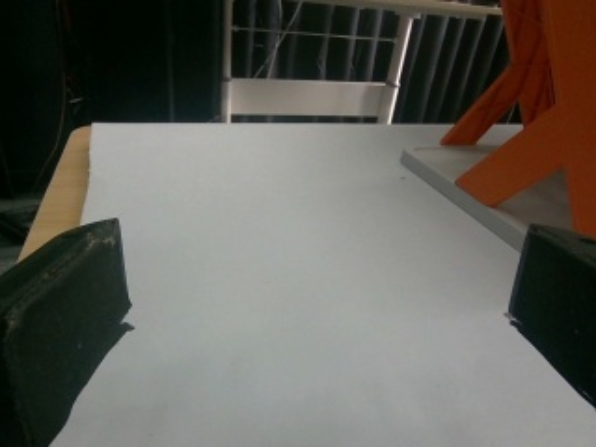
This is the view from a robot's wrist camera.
Tell me whether the point at <99, 30> is closer to the camera than the stand near <574, 140>.
Nope.

What's the distance from my viewpoint to the point at <243, 259>, in inches?
8.6 inches.

Let me check the distance from the stand near <574, 140> to the point at <97, 403>. Measure in inches.
10.1 inches.

